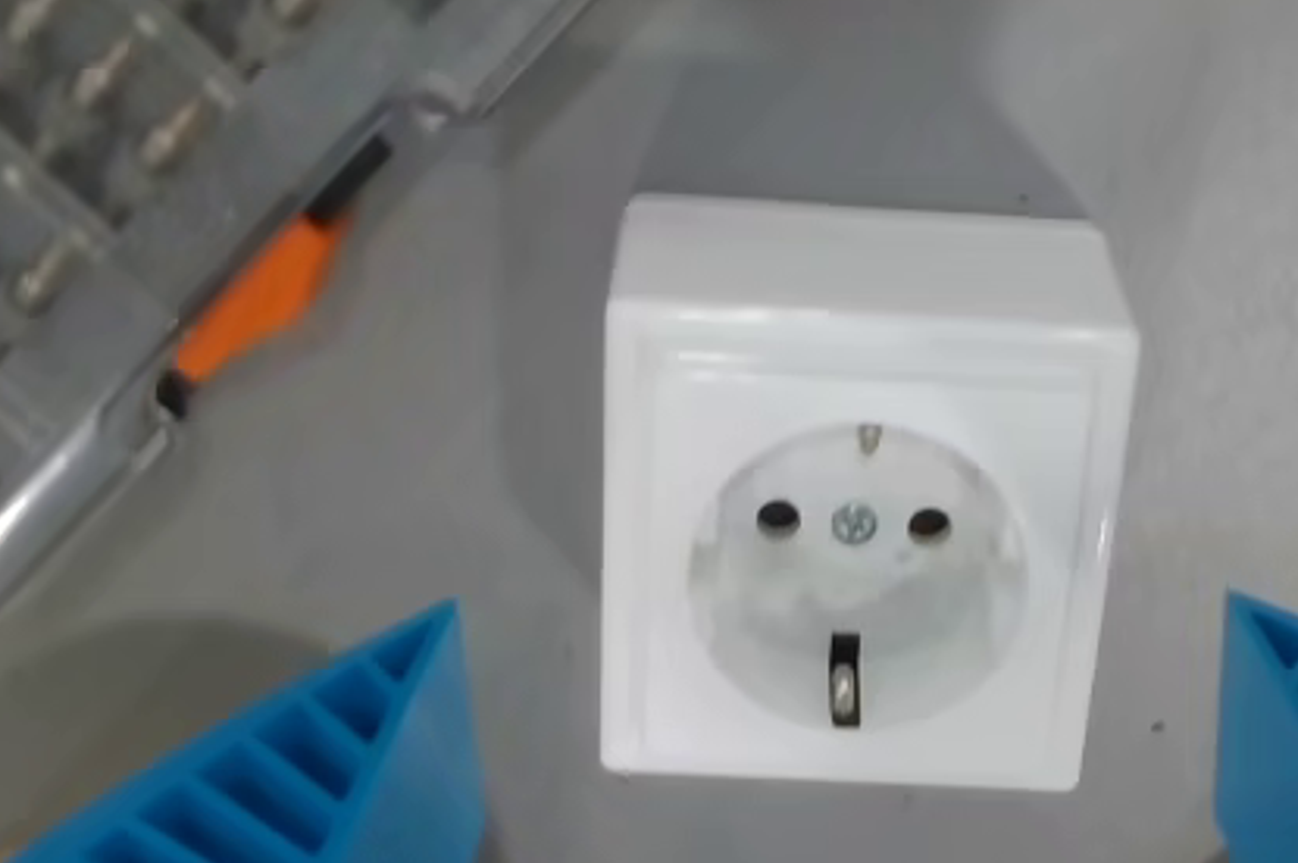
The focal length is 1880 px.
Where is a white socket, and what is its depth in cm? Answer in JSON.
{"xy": [867, 408], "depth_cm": 21.4}
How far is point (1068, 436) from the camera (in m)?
0.216
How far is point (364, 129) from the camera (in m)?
0.230
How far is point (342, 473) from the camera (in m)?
0.267
